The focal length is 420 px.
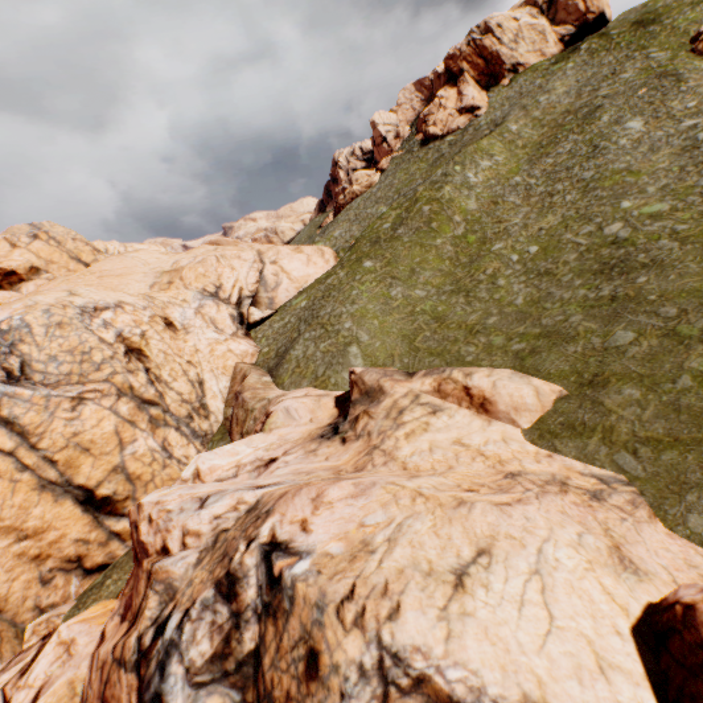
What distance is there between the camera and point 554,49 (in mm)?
64834

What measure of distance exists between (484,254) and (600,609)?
30828 millimetres

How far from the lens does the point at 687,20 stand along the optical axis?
1965 inches

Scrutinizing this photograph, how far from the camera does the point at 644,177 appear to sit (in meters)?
31.3

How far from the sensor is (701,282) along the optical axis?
768 inches

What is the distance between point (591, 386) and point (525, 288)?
40.5ft

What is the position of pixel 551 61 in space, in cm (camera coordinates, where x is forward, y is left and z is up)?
(6312, -3131, 4537)

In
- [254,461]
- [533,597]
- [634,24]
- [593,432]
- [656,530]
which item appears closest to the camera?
[533,597]

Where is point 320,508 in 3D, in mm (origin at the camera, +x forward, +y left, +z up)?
(11463, 803, -4154)

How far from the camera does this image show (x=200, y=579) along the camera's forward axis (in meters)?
11.9

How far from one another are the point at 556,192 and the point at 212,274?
107 ft

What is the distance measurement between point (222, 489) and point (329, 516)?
6.08 m

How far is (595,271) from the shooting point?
25.8m

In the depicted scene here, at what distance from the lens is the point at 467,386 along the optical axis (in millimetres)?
19986

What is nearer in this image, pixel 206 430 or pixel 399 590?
pixel 399 590

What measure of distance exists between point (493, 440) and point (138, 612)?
13.7 m

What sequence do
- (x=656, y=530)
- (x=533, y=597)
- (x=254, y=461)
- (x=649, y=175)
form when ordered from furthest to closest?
(x=649, y=175)
(x=254, y=461)
(x=656, y=530)
(x=533, y=597)

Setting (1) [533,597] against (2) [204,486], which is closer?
(1) [533,597]

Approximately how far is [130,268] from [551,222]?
38968 millimetres

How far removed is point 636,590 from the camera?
890 centimetres

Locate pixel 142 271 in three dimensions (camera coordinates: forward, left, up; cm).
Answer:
(4135, 1992, 772)

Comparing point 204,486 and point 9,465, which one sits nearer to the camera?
point 204,486

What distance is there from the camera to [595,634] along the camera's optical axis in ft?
26.2
